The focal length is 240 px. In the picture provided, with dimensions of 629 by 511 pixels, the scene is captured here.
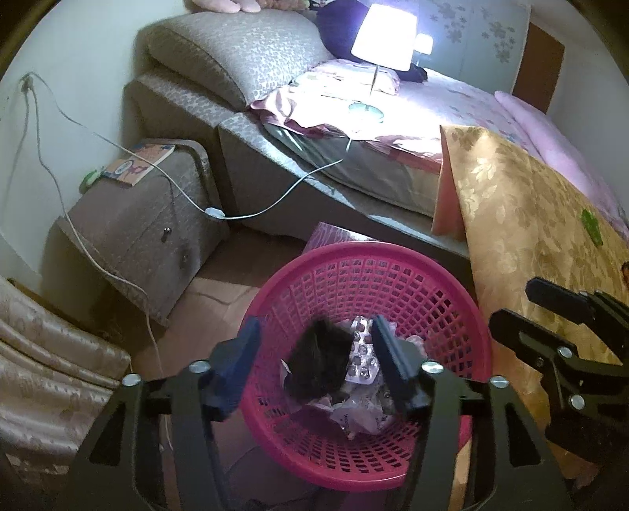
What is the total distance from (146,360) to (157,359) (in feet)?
0.163

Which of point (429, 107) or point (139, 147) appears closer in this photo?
point (139, 147)

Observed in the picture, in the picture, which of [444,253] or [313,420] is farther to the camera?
[444,253]

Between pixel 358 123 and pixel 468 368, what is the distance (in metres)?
0.634

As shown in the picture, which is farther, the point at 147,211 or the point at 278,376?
the point at 147,211

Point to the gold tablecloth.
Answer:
[523, 219]

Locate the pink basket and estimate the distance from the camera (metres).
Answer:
(464, 315), 0.184 metres

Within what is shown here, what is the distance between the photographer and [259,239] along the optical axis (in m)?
0.912

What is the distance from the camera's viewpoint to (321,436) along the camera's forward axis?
0.197m

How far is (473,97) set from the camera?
101.8cm

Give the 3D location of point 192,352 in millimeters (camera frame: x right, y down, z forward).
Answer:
(-386, 287, 666)

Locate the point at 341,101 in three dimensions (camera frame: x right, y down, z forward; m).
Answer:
(0.089, -0.517, 0.657)

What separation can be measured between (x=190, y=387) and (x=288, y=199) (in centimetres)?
67.5

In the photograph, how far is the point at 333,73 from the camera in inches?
30.68

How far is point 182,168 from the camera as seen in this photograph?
0.569 metres

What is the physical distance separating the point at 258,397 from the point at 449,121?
3.034 feet

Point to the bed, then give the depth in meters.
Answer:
(452, 117), 0.675 meters

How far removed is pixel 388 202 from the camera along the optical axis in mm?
640

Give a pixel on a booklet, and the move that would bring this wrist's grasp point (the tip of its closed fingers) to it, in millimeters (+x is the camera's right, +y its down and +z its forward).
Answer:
[138,165], offset (-520, -320, 406)

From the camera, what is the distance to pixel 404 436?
175mm

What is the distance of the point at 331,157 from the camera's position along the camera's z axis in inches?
23.78
